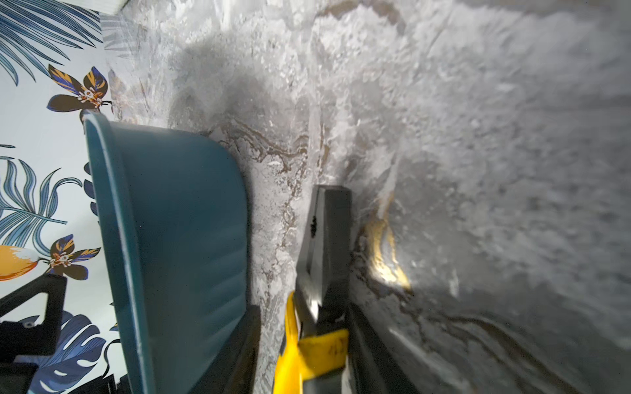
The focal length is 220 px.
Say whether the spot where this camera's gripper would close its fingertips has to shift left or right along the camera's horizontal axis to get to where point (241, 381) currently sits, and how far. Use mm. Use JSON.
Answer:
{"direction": "left", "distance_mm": 22}

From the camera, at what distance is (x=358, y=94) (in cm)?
8.0

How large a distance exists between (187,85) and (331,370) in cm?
20.2

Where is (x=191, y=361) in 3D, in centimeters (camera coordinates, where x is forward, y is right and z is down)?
(12.2, -6.3, 8.7)

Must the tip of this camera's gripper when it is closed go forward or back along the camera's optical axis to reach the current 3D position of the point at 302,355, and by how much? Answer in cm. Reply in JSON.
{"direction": "back", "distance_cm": 2.1}

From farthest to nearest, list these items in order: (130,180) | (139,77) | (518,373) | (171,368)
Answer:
(139,77) → (171,368) → (130,180) → (518,373)

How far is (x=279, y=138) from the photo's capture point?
11.2 cm

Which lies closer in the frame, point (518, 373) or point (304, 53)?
point (518, 373)

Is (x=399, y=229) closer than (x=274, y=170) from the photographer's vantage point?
Yes

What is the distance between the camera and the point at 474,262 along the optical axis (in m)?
0.06

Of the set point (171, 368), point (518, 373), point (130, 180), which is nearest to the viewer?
point (518, 373)

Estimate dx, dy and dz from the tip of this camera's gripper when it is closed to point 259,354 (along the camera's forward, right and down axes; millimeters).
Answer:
(62, -33, 57)

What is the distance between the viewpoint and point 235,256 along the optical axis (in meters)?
0.14

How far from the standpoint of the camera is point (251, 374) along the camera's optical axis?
0.272 feet

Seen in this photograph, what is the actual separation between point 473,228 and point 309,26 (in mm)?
90

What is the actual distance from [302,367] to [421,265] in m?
0.05

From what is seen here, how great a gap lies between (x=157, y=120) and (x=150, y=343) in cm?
22.3

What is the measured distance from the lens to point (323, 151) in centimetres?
9.4

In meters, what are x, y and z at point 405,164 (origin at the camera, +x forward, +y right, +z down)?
(0.072, 0.032, -0.009)

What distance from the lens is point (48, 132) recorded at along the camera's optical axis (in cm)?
46.9

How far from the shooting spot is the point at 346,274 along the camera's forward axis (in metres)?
0.08

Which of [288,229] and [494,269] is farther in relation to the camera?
[288,229]

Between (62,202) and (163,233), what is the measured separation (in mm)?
631

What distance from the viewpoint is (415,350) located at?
0.256ft

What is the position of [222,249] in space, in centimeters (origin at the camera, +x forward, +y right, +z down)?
(12.7, -4.8, 3.0)

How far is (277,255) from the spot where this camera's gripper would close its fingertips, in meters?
0.04

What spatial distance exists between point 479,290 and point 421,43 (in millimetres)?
68
